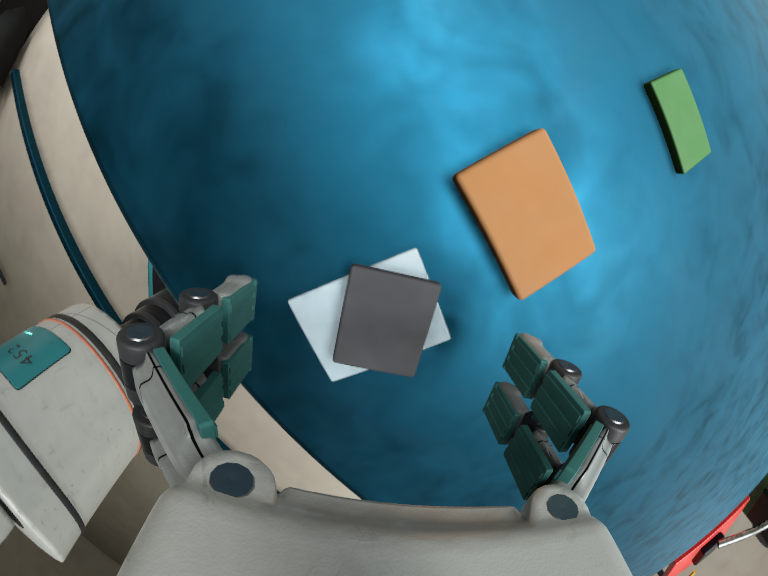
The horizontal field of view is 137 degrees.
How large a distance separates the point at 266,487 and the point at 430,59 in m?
0.189

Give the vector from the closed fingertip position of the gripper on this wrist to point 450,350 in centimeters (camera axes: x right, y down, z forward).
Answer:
(4.3, 0.8, 4.9)

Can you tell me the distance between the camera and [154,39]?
12.7cm

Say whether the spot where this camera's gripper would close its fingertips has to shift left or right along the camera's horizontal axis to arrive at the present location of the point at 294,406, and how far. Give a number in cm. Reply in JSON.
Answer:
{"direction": "left", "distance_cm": 6.0}

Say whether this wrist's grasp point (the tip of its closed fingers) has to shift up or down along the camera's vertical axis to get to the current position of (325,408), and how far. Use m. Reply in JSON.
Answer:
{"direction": "down", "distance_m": 0.052}

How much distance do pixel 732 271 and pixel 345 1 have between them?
39.4 centimetres

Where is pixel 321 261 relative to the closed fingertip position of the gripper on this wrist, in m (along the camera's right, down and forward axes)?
(-0.033, -0.045, 0.030)

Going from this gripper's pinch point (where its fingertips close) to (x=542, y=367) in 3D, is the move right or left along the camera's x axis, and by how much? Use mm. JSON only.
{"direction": "right", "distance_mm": 66}

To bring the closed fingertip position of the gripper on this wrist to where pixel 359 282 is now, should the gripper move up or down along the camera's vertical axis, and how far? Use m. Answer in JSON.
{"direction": "up", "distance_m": 0.033}

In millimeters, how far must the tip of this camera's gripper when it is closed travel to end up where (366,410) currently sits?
82

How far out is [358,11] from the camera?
13.2 cm

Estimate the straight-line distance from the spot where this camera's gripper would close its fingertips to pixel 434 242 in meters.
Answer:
0.068

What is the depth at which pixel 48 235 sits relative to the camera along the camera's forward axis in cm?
96.5

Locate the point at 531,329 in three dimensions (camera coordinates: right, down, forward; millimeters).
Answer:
(95, 27, 191)

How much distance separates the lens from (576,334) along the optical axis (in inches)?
7.62

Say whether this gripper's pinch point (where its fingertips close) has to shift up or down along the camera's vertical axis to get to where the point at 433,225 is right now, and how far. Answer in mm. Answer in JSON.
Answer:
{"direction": "up", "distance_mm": 64}

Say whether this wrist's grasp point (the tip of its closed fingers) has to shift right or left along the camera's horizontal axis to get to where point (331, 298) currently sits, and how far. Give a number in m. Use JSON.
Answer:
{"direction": "left", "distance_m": 0.028}

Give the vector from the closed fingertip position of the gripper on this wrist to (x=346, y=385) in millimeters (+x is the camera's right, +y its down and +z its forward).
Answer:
(-23, 33, 55)

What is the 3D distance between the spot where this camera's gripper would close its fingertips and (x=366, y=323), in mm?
33

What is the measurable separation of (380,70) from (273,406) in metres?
0.222
